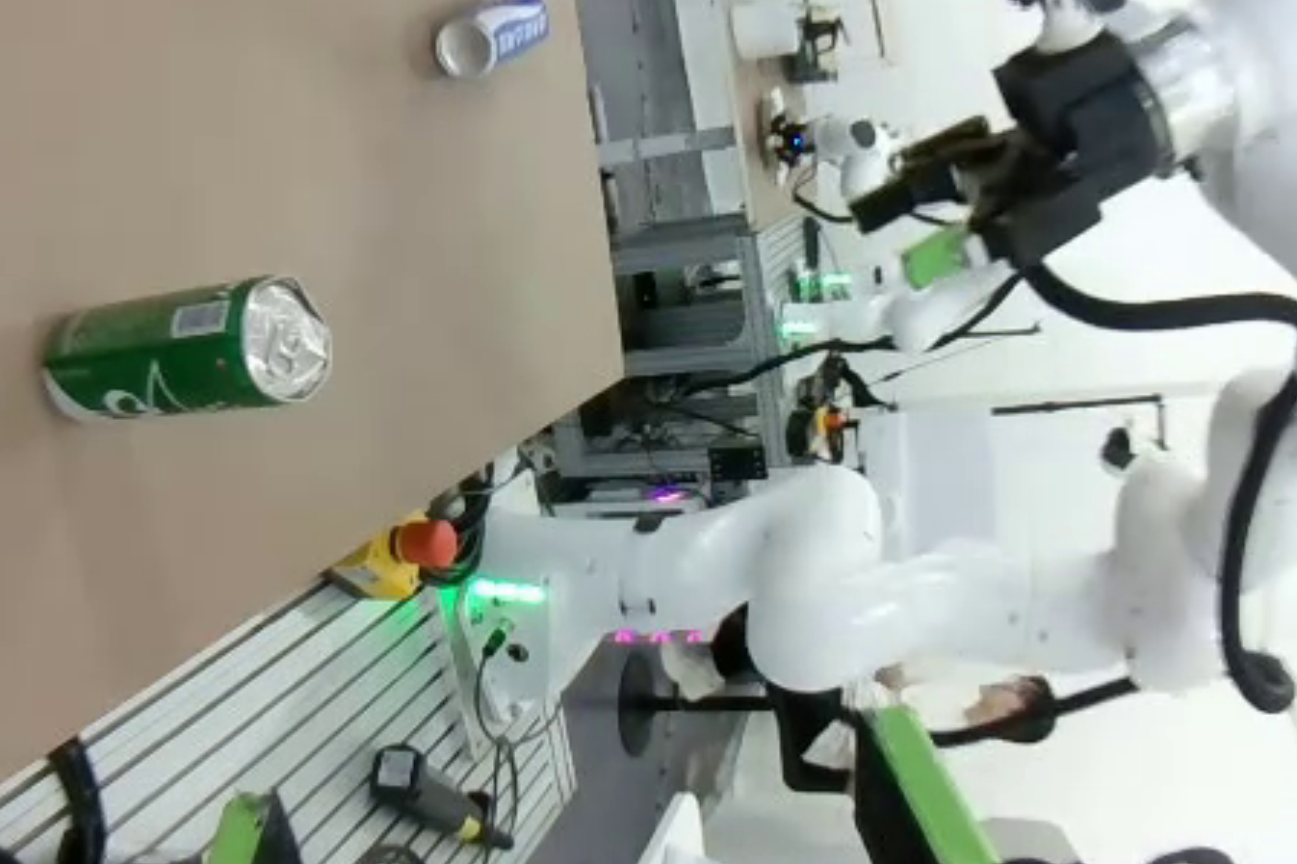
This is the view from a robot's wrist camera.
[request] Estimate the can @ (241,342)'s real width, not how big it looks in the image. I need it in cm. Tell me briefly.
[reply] The physical width of the can @ (241,342) comes out to 4.6 cm.
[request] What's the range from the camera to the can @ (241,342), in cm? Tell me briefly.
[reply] The estimated depth of the can @ (241,342) from the camera is 37.8 cm.
